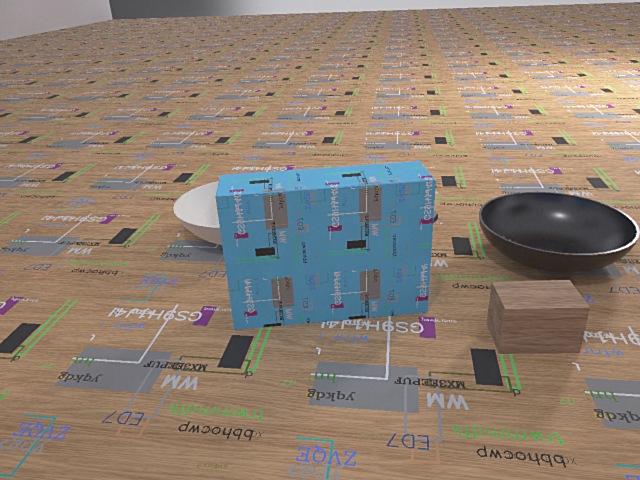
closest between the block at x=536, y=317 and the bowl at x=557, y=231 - the block
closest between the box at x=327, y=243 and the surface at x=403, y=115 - the box at x=327, y=243
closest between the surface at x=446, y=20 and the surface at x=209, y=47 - the surface at x=209, y=47
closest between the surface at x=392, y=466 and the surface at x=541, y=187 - the surface at x=392, y=466
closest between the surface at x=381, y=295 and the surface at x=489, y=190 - the surface at x=381, y=295
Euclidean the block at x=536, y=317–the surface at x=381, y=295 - 160 millimetres
